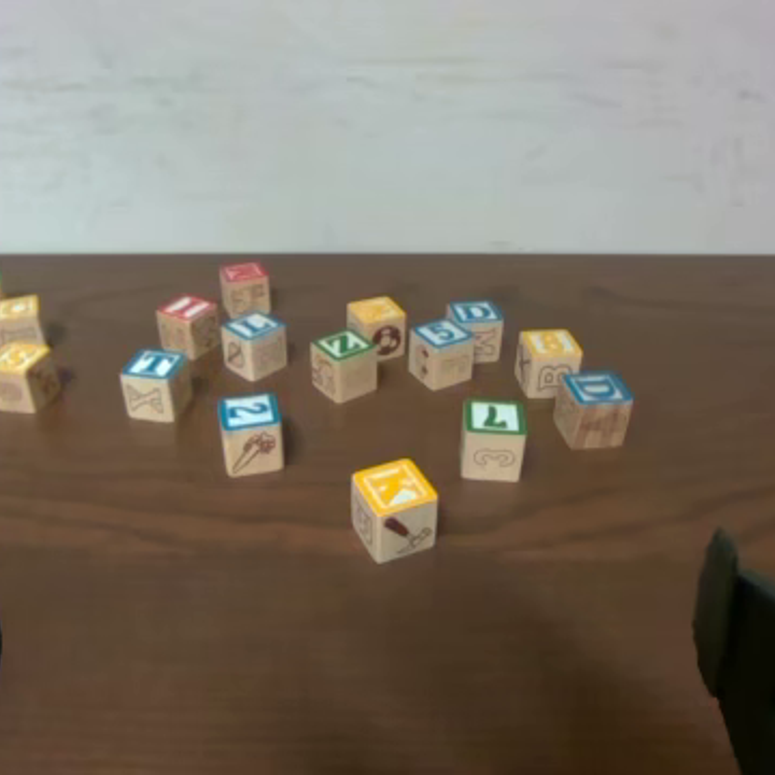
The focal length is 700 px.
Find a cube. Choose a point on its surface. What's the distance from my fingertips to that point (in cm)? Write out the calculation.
Where the fingertips would meet: pixel (338, 641), depth ~ 9.5 cm
Cube: pixel (392, 491), depth ~ 31.1 cm
Forward = object depth - fingertip depth = 31.1 - 9.5 = 21.6 cm
Right of the fingertips ~ 2.4 cm
Down from the fingertips ~ 1.3 cm
Straight-line distance = sqrt(forward**2 + right**2 + down**2) = sqrt(21.6**2 + 2.4**2 + 1.3**2) = 21.8 cm
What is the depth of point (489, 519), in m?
0.34
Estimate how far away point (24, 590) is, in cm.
30.3
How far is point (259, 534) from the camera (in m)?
0.33
